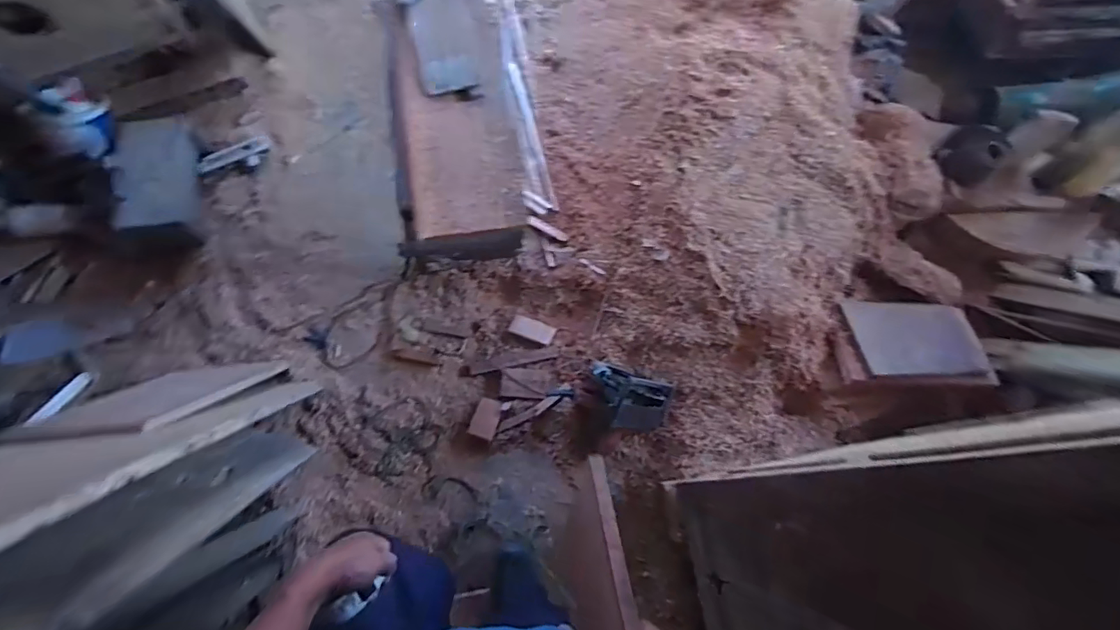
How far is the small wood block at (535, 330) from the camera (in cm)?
156.9
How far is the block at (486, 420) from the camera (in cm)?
149.0
